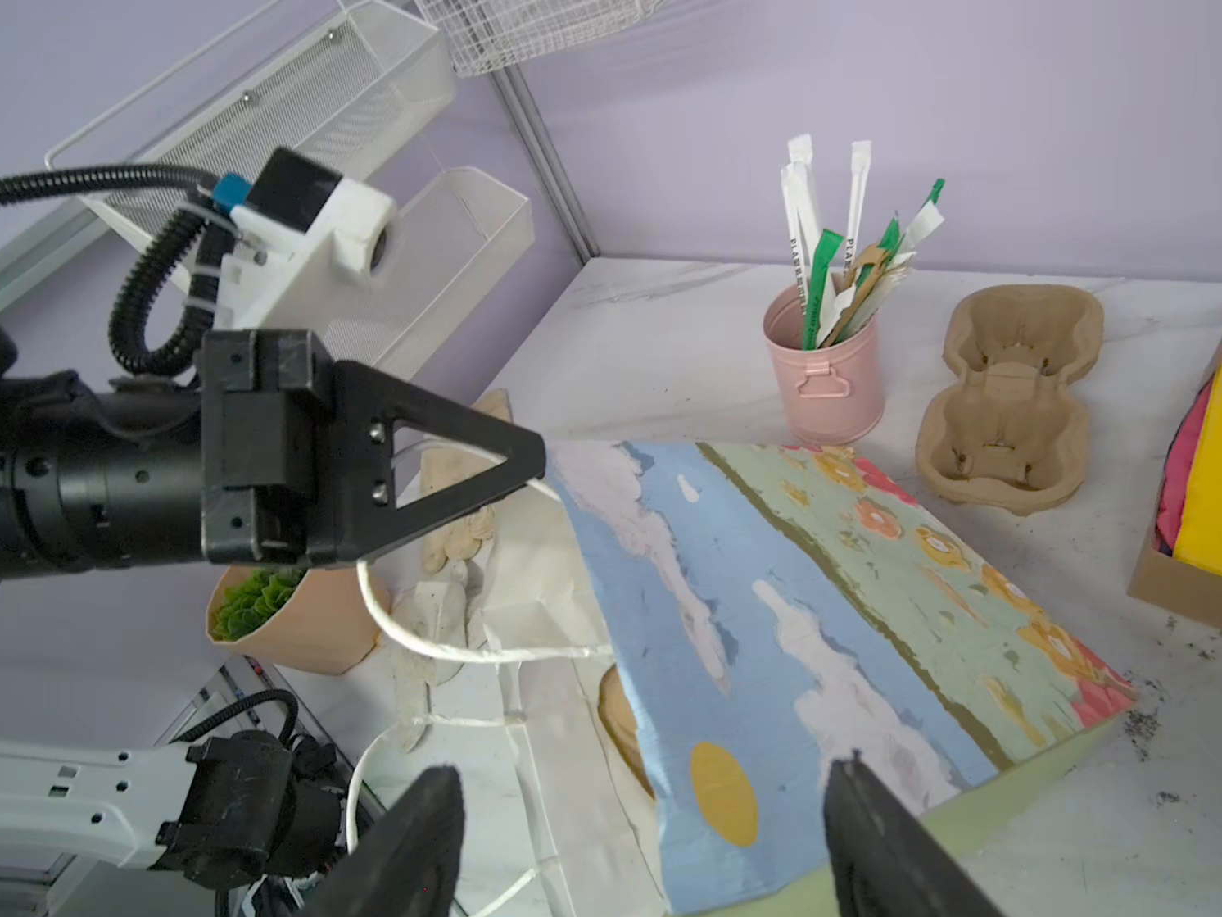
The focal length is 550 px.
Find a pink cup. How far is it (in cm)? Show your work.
Pixel: (829, 380)
Opposite edges: (774, 369), (878, 359)
Span in the image = sqrt((878 - 774)^2 + (369 - 359)^2) = 104 px
Real span ≈ 8.5 cm
Distance = focal length * real span / span in the image = 550 * 8.5 / 104 = 45.0 cm
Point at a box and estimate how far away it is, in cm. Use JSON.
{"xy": [1189, 585], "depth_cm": 32.8}
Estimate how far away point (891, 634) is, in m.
0.258
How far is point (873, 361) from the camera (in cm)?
46.9
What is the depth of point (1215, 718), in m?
0.318
